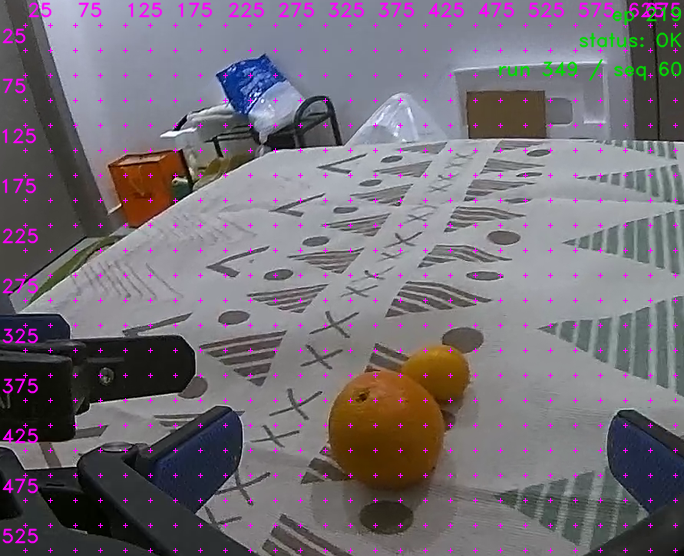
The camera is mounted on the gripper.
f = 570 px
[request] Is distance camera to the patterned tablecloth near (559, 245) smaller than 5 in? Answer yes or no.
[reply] No
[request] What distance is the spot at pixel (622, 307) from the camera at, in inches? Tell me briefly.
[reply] Looks like 9.5 in.
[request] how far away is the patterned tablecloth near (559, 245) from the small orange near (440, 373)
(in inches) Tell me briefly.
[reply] Just about 4.9 in.
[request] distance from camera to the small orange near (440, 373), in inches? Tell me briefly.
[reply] 8.7 in from the camera.
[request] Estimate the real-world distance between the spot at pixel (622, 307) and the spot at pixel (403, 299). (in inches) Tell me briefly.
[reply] I get 4.2 in.
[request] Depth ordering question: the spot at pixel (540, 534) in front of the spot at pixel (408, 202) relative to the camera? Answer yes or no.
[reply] Yes
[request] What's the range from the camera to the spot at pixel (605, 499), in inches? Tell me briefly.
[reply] Depth: 6.5 in.
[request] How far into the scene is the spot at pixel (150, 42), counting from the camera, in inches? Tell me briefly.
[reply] Close to 87.4 in.
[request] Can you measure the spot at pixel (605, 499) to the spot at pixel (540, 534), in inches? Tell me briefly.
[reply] About 1.0 in, straight-line.
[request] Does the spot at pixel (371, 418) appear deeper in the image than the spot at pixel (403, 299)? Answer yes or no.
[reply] No
